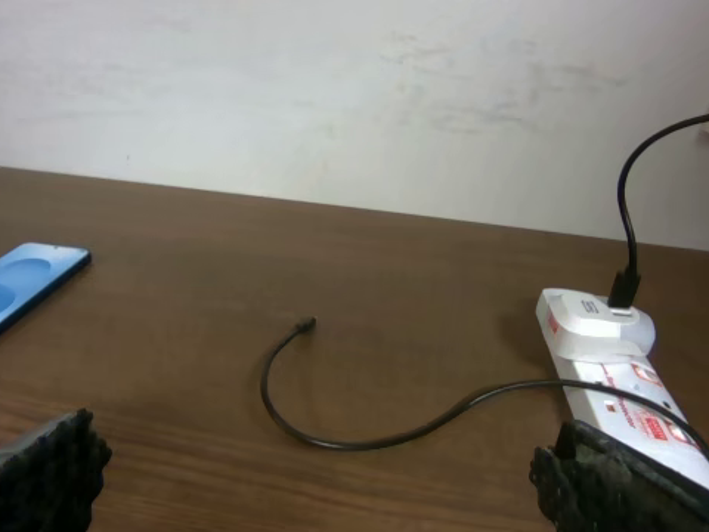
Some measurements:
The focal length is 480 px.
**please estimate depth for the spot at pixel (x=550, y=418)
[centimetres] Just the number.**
33.8

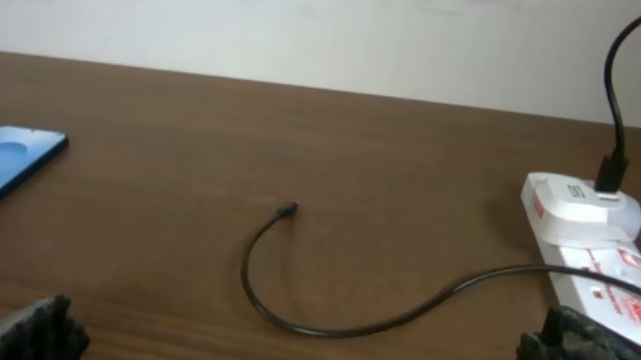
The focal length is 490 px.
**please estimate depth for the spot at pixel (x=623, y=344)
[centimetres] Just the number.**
7.6

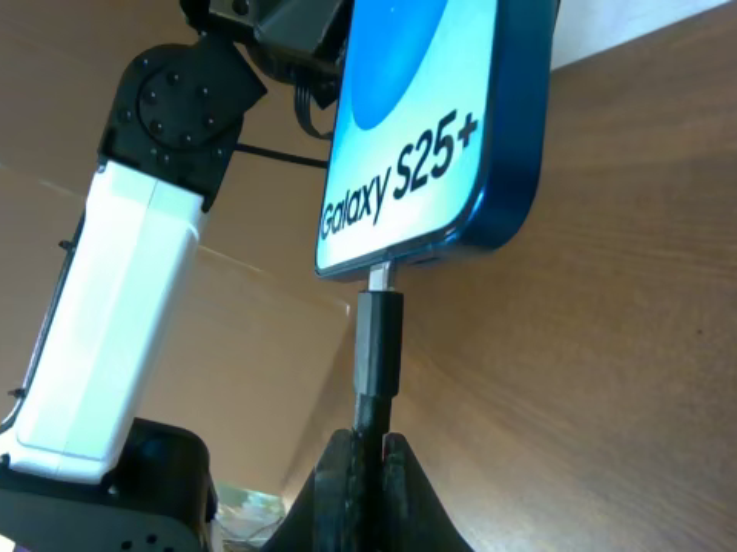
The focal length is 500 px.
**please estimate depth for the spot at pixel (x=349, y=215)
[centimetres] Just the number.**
10.1

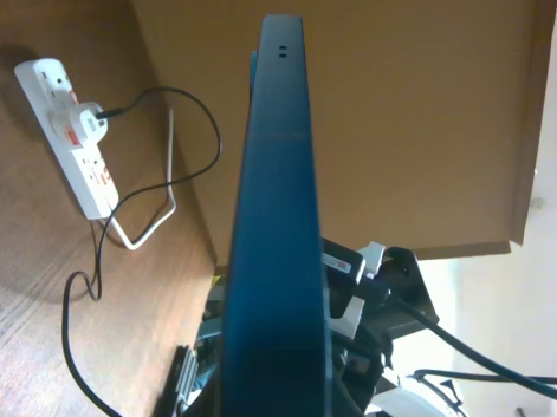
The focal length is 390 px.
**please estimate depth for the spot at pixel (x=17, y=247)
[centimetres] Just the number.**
40.4

